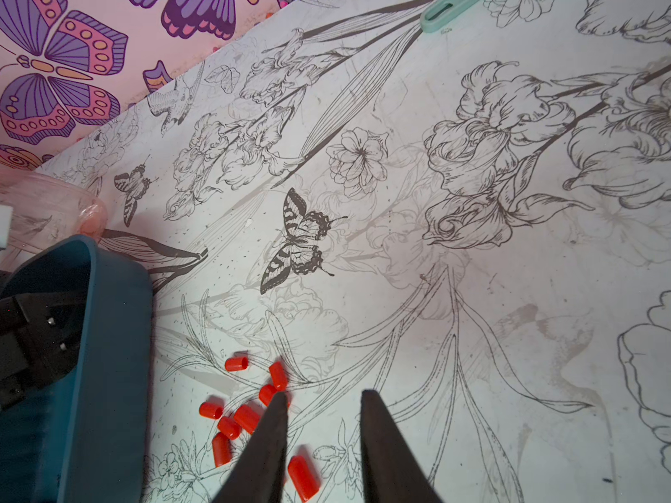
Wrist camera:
Which is nearer to the camera, would you say: the spot at pixel (544,346) or the spot at pixel (36,48)?
=> The spot at pixel (544,346).
what is distance between the spot at pixel (213,254) and the spot at pixel (284,122)
Report lengths in centimetres.
=> About 14.3 centimeters.
From the camera's point of view, which is nearer: the spot at pixel (213,254) or the spot at pixel (392,232)?
=> The spot at pixel (392,232).
So how far away from us is the spot at pixel (284,122) in this picture in centimetres?
=> About 28.6 centimeters.
What is the distance between the camera and the spot at pixel (543,309) in centimetres?
=> About 16.6 centimeters.
Find the depth of the spot at pixel (307,140). Report lengths in centimetres.
=> About 26.7 centimeters.
What distance is there between the spot at pixel (36,48) and the spot at pixel (544,346) in centimetres?
=> About 63.9 centimeters.
Estimate the distance that separates the spot at pixel (392,232) and the spot at pixel (543,309). Report lengths in centimetres.
=> About 9.8 centimeters.
